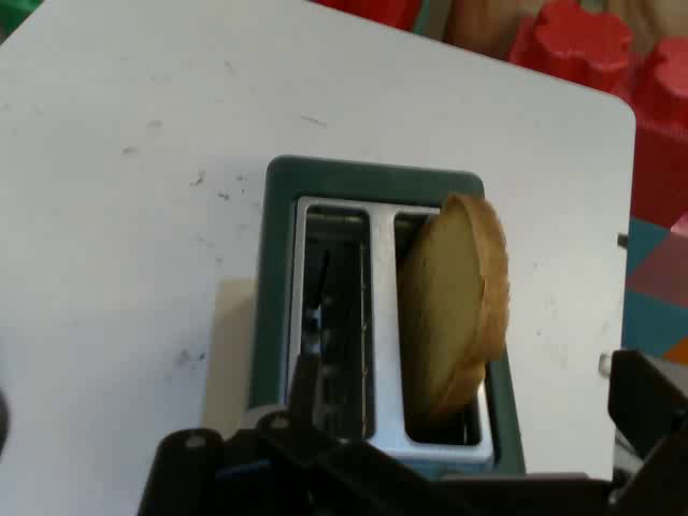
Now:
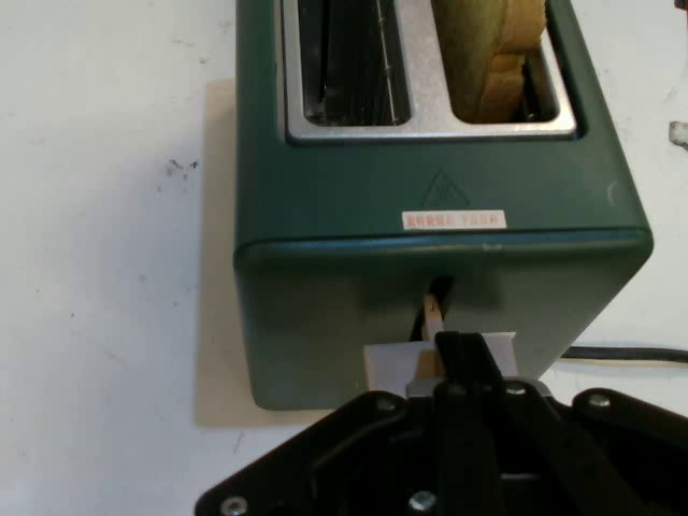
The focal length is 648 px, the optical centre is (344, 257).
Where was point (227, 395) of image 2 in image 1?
out of view
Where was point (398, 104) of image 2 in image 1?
[367, 408]
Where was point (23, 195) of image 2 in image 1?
[54, 373]
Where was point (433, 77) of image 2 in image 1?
[394, 398]
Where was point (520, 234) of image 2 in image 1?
out of view
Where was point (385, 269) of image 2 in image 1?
out of view
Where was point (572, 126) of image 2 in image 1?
[490, 453]
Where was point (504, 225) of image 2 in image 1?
out of view
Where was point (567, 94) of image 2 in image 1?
[491, 420]
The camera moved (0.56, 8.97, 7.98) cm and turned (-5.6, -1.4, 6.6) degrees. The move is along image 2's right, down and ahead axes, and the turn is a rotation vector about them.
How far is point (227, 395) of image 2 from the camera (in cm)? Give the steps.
In image 1: out of view, so can't triangulate
Estimated depth ≈ 31.7 cm
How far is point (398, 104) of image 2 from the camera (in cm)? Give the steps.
In image 1: (367, 408)
Lens distortion: small
Corrected for the turn = (367, 408) rotated by (5.6, 1.4, -6.6) degrees = (396, 338)
Disparity in y = 338 - 104 = 234 px
Pixels from centre = 338 - 257 = 81 px
Depth = (focal length × move down - pixels from centre × move ahead) / disparity = (648 × 8.97 - 81 × 7.98) / 234 = (5812.56 - 646.38) / 234 = 5166.18 / 234 = 22.1 cm
